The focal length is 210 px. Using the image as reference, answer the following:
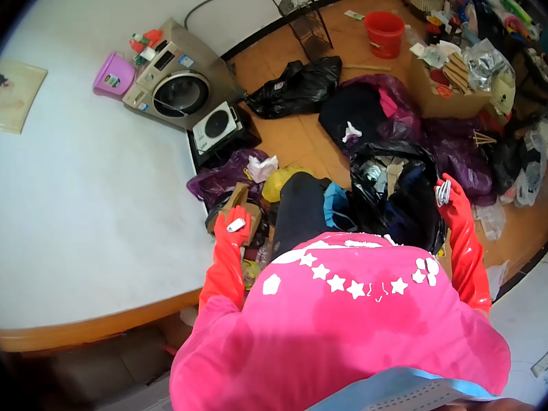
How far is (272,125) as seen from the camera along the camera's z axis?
1.601 m

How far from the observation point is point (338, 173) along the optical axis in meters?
1.404

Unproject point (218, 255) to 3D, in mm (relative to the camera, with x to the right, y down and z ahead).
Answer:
(-151, 133, 544)

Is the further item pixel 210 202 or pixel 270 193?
pixel 210 202

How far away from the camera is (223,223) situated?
2.179 ft

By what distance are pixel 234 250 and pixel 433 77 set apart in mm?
1294

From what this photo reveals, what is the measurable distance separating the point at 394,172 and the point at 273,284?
816 mm

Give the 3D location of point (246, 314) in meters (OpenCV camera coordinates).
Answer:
(-0.034, 0.127, 0.223)

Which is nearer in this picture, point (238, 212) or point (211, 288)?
point (211, 288)

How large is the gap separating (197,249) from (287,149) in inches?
38.60

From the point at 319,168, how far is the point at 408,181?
777 millimetres

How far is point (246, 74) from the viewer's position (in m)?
1.746

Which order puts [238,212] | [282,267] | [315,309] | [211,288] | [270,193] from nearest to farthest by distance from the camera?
[315,309] → [282,267] → [211,288] → [238,212] → [270,193]

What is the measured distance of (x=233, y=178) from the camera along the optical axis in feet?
5.611

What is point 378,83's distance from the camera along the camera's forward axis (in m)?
1.037

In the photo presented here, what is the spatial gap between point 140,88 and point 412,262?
1719 millimetres

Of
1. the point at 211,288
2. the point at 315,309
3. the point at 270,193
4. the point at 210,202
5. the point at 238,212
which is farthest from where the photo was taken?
the point at 210,202

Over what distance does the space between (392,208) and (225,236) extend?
624 millimetres

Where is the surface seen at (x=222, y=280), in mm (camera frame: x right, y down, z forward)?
(-125, 178, 471)

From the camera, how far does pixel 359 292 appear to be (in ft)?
0.710

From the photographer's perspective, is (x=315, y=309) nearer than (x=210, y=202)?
Yes

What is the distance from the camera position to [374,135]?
114.0 cm

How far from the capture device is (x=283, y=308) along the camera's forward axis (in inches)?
8.49
